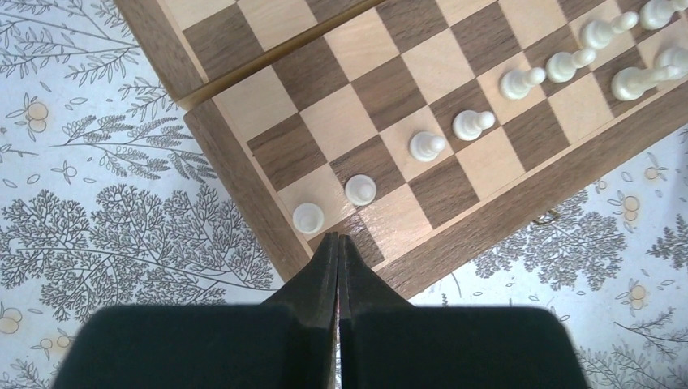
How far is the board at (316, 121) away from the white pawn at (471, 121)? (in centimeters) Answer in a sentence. Measured in 3D, the distance from the board at (316, 121) to the white pawn at (471, 121) is 7.9 cm.
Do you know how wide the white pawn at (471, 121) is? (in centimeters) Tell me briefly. The white pawn at (471, 121) has a width of 1.4 cm.
